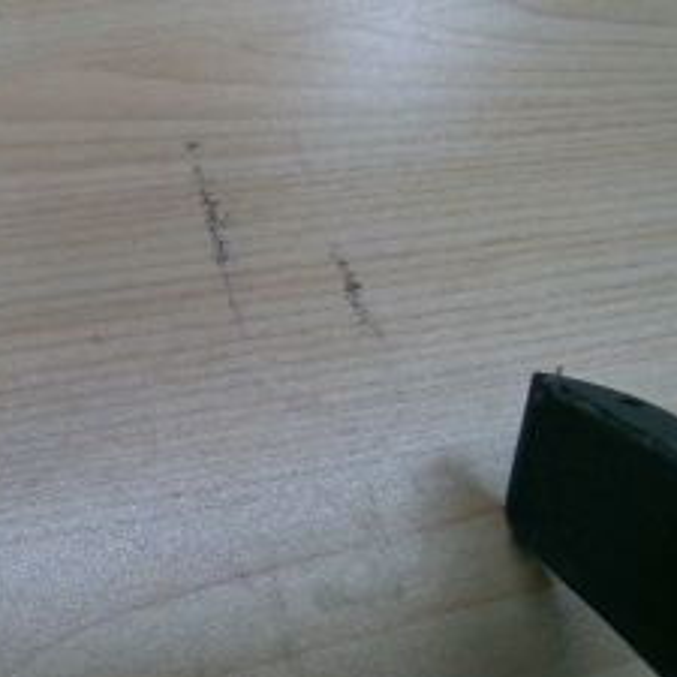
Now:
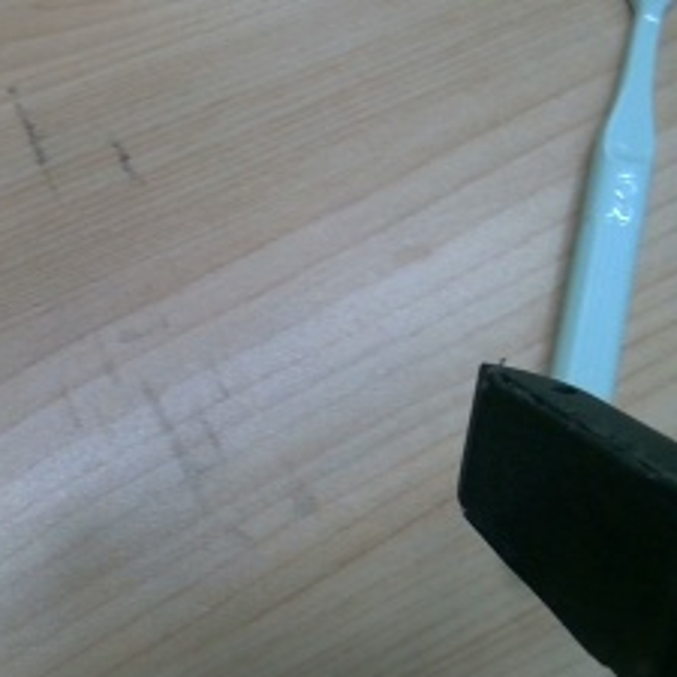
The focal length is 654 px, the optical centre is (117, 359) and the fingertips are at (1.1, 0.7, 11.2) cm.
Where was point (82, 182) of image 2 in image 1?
[282, 306]
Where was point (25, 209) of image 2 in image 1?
[185, 325]
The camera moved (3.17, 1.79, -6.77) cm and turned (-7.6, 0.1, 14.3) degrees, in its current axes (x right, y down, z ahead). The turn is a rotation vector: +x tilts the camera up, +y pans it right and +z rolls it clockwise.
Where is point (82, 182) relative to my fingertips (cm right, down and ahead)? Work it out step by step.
Same point in image 1: (282, 306)
Lens distortion: small
Without the rotation = (282, 306) rotated by (7.6, -0.1, -14.3) degrees = (255, 178)
Disparity in x = 255 − 82 = 173 px
Pixels from centre = 255 − 117 = 138 px
Depth = (focal length × move right − pixels from centre × move ahead) ÷ disparity = (654 × 3.17 − 138 × (-6.77)) ÷ 173 = (2073.18 − (-934.26)) ÷ 173 = 3007.44 ÷ 173 = 17.4 cm
Right of the camera = (x − centre x) × depth ÷ focal length = (82 − 117) × 17.4 ÷ 654 = -0.9 cm
Down from the camera = (y − centre y) × depth ÷ focal length = (182 − 359) × 17.4 ÷ 654 = -4.7 cm
From the fingertips = (right, down, depth) − fingertips = (-0.9, -4.7, 17.4) − (1.1, 0.7, 11.2) = (-2.0, -5.4, 6.2) cm
Between the fingers? no
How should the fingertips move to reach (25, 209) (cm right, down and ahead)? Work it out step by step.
Same point in image 1: (185, 325)
Lens distortion: small
Without the rotation = (185, 325) rotated by (7.6, -0.1, -14.3) degrees = (163, 222)
Disparity in x = 163 − 25 = 138 px
Pixels from centre = 163 − 117 = 46 px
Depth = (focal length × move right − pixels from centre × move ahead) ÷ disparity = (654 × 3.17 − 46 × (-6.77)) ÷ 138 = (2073.18 − (-311.42)) ÷ 138 = 2384.6 ÷ 138 = 17.3 cm
Right of the camera = (x − centre x) × depth ÷ focal length = (25 − 117) × 17.3 ÷ 654 = -2.4 cm
Down from the camera = (y − centre y) × depth ÷ focal length = (209 − 359) × 17.3 ÷ 654 = -4.0 cm
From the fingertips = (right, down, depth) − fingertips = (-2.4, -4.0, 17.3) − (1.1, 0.7, 11.2) = (-3.5, -4.7, 6.1) cm
Between the fingers? no
